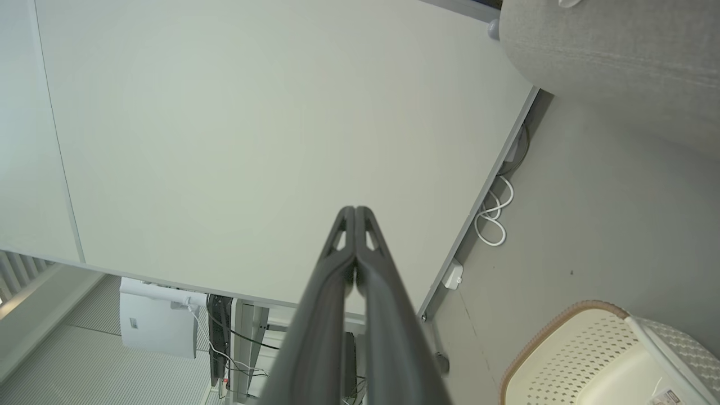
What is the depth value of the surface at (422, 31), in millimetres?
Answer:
604 mm
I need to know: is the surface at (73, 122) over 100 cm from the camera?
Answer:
nope
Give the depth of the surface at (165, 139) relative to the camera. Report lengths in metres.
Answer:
0.694 m
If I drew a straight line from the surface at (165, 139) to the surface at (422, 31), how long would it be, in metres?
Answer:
0.678 m
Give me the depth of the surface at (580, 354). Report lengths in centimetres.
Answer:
42.7 cm
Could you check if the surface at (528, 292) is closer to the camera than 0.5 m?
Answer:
nope
